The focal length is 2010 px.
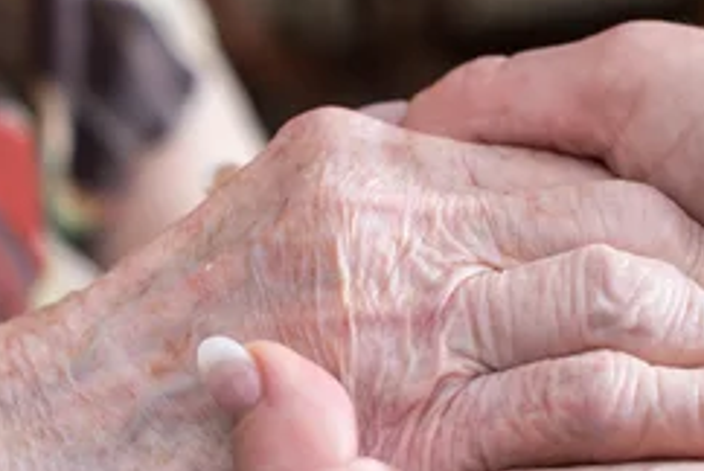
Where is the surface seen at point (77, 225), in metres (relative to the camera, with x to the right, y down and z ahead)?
(-0.15, -0.01, 1.10)

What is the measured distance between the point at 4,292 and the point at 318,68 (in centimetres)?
264

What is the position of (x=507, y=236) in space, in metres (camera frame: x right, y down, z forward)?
(0.06, 0.00, 0.81)

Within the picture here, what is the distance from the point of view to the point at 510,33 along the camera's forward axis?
3754 mm

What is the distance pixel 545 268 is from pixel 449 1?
9.60 ft

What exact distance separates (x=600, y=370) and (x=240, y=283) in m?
0.14

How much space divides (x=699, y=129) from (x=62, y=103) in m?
0.39

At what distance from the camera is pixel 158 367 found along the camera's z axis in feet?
2.46

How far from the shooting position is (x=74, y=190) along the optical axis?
110 cm

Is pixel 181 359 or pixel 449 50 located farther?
pixel 449 50

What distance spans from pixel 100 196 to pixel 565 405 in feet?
1.39

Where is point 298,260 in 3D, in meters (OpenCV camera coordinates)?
(-0.02, 0.01, 0.77)

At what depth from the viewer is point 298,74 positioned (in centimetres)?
344

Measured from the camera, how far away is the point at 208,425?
0.74 meters

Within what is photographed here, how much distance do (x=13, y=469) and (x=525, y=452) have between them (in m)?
0.18

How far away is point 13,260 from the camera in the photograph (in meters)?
1.00

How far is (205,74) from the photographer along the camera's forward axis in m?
1.12

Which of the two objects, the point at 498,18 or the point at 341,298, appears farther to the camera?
the point at 498,18

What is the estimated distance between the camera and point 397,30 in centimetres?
354

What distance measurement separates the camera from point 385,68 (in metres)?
3.55
